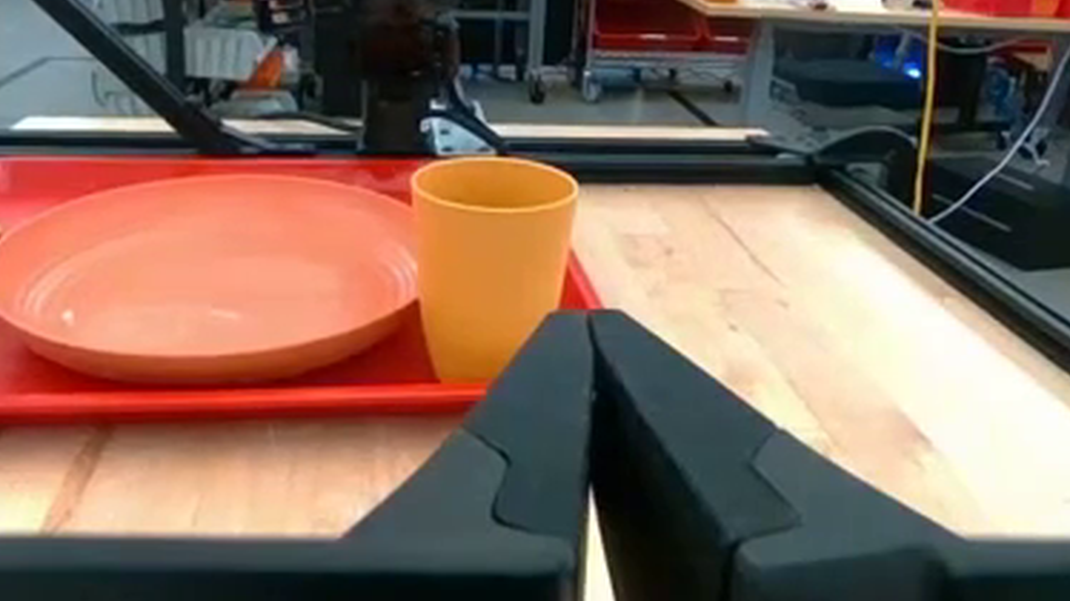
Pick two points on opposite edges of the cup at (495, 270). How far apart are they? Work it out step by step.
Actual span ≈ 6.6 cm
Endpoints: (419, 270), (565, 270)
Span in pixels = 565 - 419 = 146 px
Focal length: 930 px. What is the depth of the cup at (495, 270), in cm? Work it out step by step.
Depth = focal length * actual span / span in pixels = 930 * 6.6 / 146 = 42.0 cm
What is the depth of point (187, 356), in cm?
40.3
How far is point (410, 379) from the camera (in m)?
0.45
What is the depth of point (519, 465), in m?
0.07
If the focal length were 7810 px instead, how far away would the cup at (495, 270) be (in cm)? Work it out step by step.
Depth = focal length * actual span / span in pixels = 7810 * 6.6 / 146 = 353.1 cm
